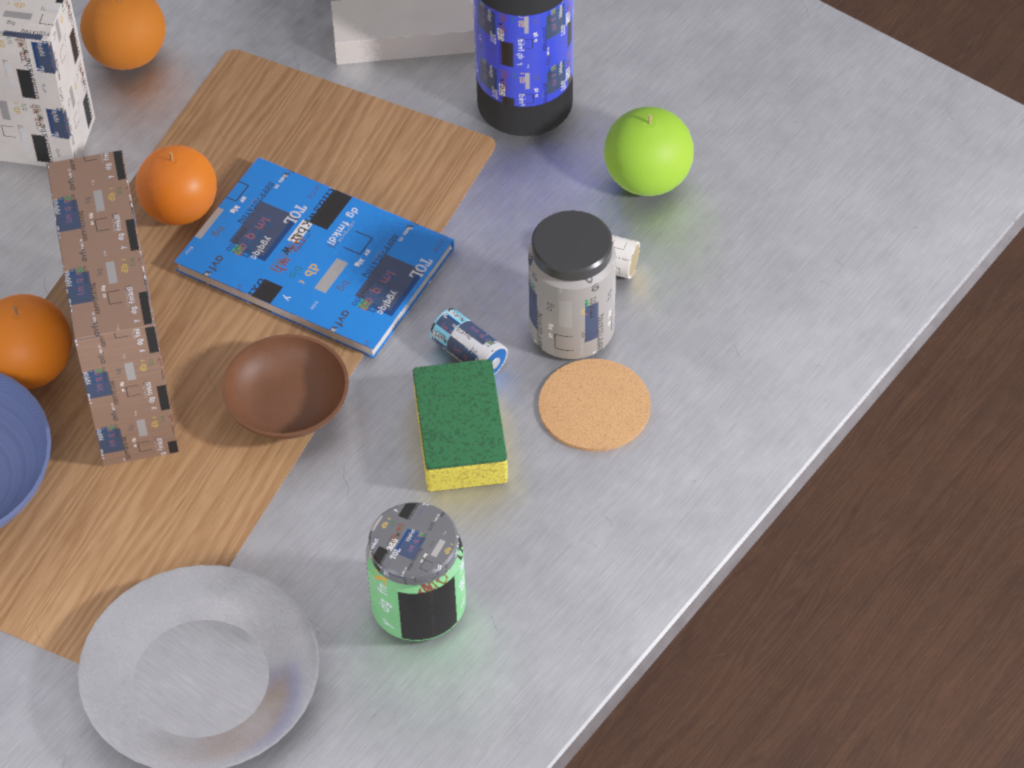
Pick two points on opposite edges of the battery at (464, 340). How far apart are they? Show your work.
Physical span ≈ 6.9 cm
Edges: (436, 319), (500, 367)
Span in pixels = √((500 - 436)² + (367 - 319)²) = 80 px
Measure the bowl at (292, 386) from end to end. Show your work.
Physical span ≈ 10.6 cm
Edges: (221, 386), (348, 386)
Span in pixels = 348 - 221 = 127 px
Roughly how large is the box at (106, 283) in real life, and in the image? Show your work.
Physical span ≈ 25.3 cm
Edges: (83, 157), (138, 459)
Span in pixels = √((138 - 83)² + (459 - 157)²) = 307 px
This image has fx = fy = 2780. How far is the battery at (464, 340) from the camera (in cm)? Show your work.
Distance = focal length · physical span / span in pixels = 2780 · 6.9 / 80 = 239.8 cm
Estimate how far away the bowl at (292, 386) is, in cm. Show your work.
Distance = focal length · physical span / span in pixels = 2780 · 10.6 / 127 = 232.0 cm
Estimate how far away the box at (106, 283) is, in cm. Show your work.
Distance = focal length · physical span / span in pixels = 2780 · 25.3 / 307 = 229.1 cm
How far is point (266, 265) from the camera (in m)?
2.421
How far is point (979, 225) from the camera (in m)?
2.453
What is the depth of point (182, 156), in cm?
243.0
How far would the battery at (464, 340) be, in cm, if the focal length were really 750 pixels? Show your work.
Distance = focal length · physical span / span in pixels = 750 · 6.9 / 80 = 64.7 cm
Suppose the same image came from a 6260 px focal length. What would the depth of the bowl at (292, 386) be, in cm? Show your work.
Distance = focal length · physical span / span in pixels = 6260 · 10.6 / 127 = 522.5 cm
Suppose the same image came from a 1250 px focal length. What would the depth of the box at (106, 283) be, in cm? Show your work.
Distance = focal length · physical span / span in pixels = 1250 · 25.3 / 307 = 103.0 cm
